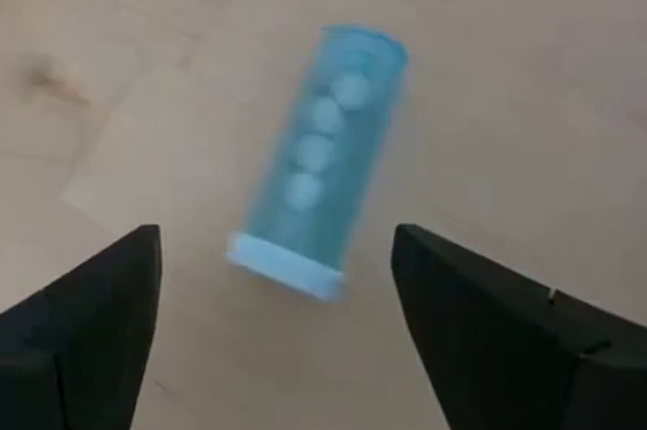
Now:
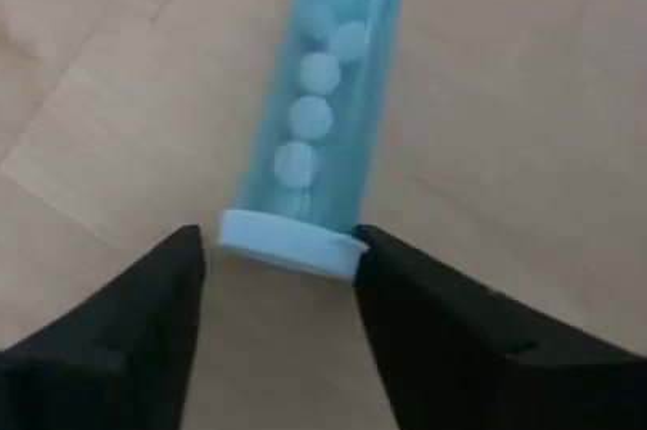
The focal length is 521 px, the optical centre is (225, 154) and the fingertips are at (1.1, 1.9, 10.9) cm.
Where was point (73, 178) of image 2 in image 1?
[120, 202]
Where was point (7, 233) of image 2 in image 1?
[69, 247]
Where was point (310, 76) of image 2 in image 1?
[317, 117]
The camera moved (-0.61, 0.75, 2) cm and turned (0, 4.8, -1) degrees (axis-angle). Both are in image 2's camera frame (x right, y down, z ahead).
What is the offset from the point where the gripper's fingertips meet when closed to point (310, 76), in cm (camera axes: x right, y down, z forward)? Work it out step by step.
Same point in image 1: (317, 117)
Lens distortion: small
Without the rotation = (317, 117) rotated by (0, -4.8, 1) degrees = (273, 119)
Parallax in y = 119 - 76 = 43 px
Pixels from centre = 119 - 154 = -35 px
Depth = (focal length · move down - pixels from centre · move ahead) / parallax = (521 · 0.75 - (-35) · 2) / 43 = (390.75 - (-70)) / 43 = 460.75 / 43 = 10.7 cm
Right of the camera = (x - centre x) · depth / focal length = (310 - 225) · 10.7 / 521 = 1.7 cm
Down from the camera = (y - centre y) · depth / focal length = (76 - 154) · 10.7 / 521 = -1.6 cm
Offset = (right, down, depth) - fingertips = (1.7, -1.6, 10.7) - (1.1, 1.9, 10.9) = (0.6, -3.5, -0.2) cm
Would the fingertips close on that exact spot? no
